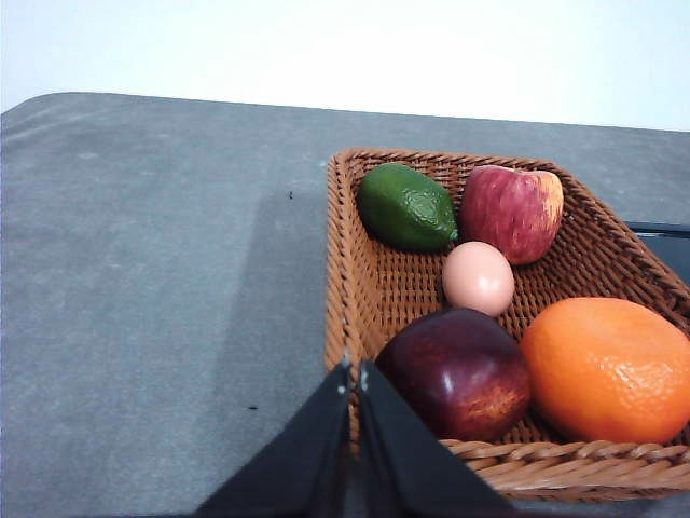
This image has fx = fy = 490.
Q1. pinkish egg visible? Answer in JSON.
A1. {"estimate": true}

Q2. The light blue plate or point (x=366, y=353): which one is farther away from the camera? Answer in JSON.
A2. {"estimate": null}

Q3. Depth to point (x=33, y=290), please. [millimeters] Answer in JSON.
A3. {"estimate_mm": 320}

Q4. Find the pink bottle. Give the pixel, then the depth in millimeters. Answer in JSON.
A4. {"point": null, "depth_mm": null}

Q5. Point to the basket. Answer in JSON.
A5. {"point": [345, 281]}

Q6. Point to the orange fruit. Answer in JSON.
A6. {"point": [609, 370]}

